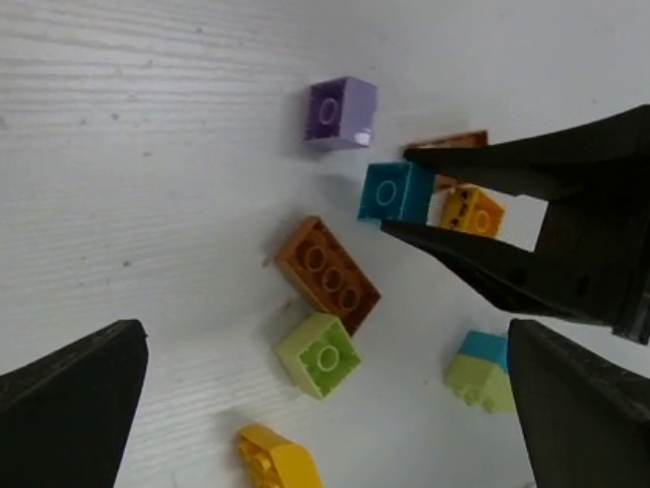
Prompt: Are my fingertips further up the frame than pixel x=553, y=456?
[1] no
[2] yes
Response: 2

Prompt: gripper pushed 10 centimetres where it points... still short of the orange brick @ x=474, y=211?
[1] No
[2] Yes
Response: 2

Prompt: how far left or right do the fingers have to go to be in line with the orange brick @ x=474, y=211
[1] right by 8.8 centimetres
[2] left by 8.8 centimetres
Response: 1

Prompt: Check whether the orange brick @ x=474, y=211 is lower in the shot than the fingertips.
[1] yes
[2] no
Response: 2

